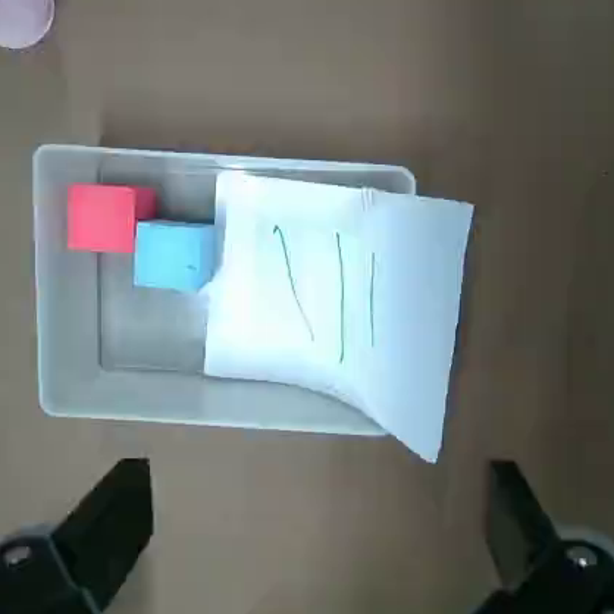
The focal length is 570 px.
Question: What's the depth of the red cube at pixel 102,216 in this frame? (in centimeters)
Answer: 51.9 cm

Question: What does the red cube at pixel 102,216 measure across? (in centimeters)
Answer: 6.8 cm

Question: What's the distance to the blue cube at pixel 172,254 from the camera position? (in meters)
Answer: 0.528 m

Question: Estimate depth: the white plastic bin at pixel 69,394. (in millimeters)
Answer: 536 mm

